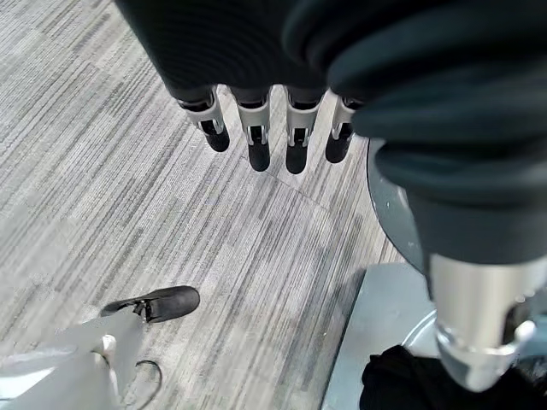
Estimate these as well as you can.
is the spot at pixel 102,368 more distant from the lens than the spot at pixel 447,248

yes

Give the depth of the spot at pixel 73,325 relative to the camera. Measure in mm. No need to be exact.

around 466 millimeters

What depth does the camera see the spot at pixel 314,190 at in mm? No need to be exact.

around 715 millimeters

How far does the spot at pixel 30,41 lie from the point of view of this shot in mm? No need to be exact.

around 504 millimeters

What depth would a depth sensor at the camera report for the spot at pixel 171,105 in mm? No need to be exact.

around 592 millimeters

